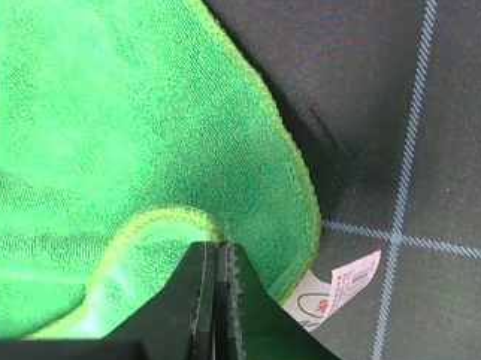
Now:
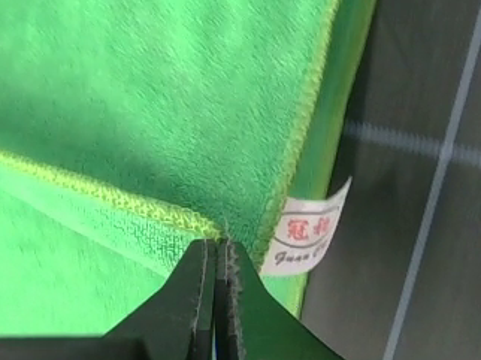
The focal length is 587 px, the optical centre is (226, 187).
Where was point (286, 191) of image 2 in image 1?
hidden
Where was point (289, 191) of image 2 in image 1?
hidden
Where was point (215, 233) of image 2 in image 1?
moved
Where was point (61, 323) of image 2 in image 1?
out of view
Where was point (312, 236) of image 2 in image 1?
hidden
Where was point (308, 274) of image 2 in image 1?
hidden
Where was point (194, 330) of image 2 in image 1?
on the gripper
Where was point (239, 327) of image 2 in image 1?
on the gripper
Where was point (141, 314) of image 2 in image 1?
on the gripper
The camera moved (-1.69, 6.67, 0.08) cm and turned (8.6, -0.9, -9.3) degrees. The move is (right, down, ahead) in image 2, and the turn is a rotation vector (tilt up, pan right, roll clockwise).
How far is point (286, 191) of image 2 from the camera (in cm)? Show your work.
Same point in image 1: hidden, so can't triangulate
Depth by eye ≈ 18.4 cm
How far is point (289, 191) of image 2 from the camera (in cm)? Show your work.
Same point in image 1: hidden, so can't triangulate
Depth by eye ≈ 19.0 cm
